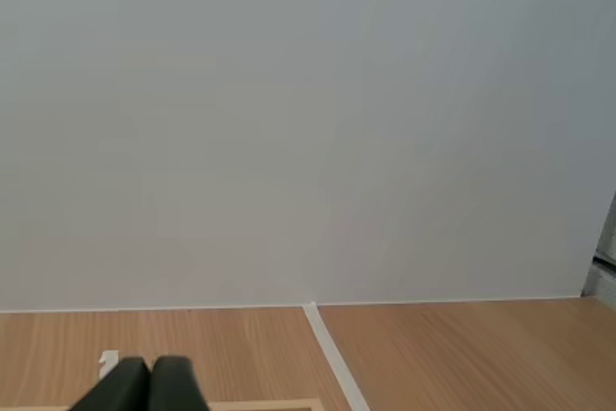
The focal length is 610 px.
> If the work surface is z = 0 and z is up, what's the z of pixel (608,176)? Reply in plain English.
Pixel (608,176) is 12.2 centimetres above the work surface.
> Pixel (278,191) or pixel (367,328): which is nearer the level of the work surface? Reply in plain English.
The one that's lower is pixel (367,328).
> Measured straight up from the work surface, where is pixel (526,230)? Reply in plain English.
Pixel (526,230) is 7.0 centimetres above the work surface.
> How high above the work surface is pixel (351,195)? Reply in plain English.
Pixel (351,195) is 10.0 centimetres above the work surface.
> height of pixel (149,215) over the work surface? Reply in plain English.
Measured up from the work surface, pixel (149,215) is at 8.0 centimetres.
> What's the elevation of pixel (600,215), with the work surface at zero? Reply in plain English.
Relative to the work surface, the height of pixel (600,215) is 8.7 centimetres.
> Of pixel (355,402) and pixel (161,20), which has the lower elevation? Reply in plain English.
The one that's lower is pixel (355,402).
